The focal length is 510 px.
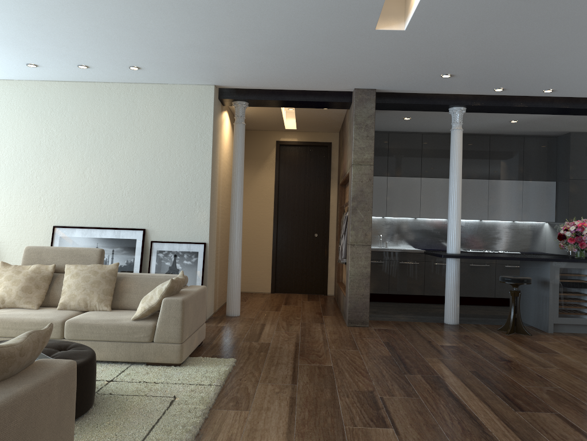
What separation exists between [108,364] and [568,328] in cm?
548

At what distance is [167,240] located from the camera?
21.2 feet

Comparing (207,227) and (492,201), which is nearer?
(207,227)

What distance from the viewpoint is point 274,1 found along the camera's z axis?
4038 mm

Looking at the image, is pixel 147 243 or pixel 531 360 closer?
pixel 531 360

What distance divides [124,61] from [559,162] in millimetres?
7381

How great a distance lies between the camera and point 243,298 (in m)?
8.52

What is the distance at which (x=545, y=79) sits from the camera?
5.81 metres

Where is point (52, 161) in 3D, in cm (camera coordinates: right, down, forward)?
(-309, -76, 651)

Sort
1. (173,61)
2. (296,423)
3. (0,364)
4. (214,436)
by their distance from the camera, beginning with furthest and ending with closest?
(173,61) > (296,423) > (214,436) > (0,364)

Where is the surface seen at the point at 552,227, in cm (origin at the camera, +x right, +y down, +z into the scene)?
(465, 13, 912)

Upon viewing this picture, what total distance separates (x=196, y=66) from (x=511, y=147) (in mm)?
5977

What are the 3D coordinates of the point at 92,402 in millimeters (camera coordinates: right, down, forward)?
(-1267, 1144, 3205)

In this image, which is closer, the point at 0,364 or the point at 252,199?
the point at 0,364

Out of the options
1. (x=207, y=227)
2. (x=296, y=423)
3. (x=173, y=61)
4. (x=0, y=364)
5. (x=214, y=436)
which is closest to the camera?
(x=0, y=364)

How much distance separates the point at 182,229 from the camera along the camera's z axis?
21.2 ft

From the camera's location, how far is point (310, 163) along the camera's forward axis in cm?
945

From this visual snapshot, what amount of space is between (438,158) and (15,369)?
8172 mm

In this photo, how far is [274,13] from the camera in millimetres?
4263

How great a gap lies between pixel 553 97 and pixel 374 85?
7.99ft

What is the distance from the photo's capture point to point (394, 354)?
5.01 m

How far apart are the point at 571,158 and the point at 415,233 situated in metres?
2.89

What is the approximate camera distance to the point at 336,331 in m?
6.06
